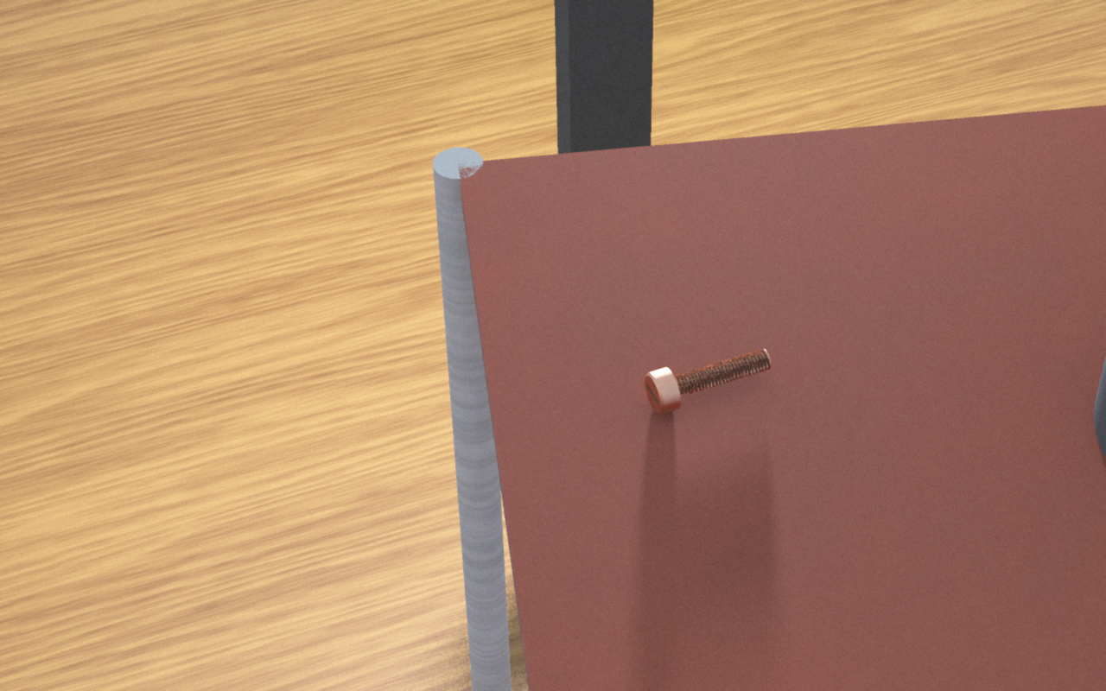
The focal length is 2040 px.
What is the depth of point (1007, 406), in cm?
44.6
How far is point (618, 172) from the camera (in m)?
0.51
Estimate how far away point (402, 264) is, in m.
2.58
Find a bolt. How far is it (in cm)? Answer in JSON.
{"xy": [705, 377], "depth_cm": 44.5}
